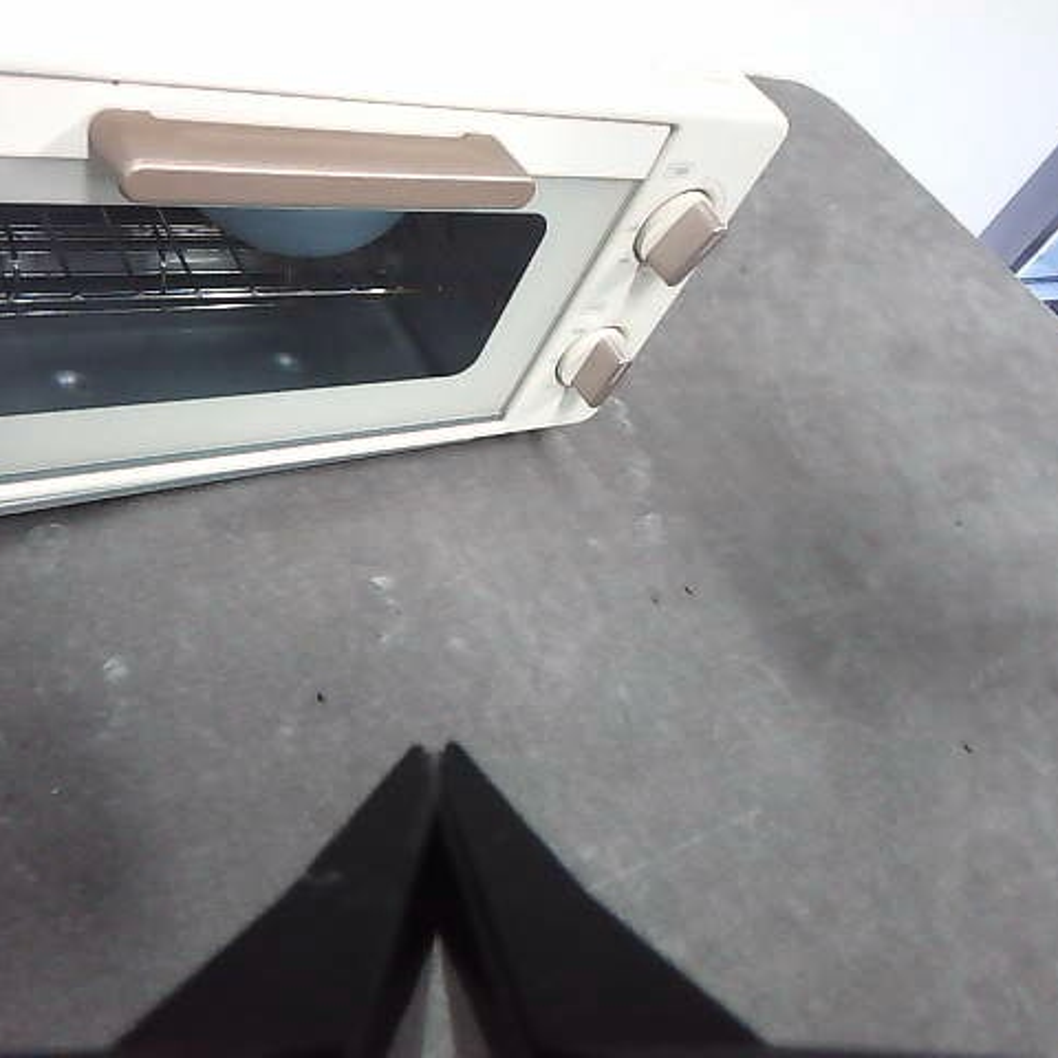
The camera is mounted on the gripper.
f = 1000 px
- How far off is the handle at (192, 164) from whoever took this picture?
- 26.5cm.
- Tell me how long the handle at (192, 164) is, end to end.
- 13.5cm.
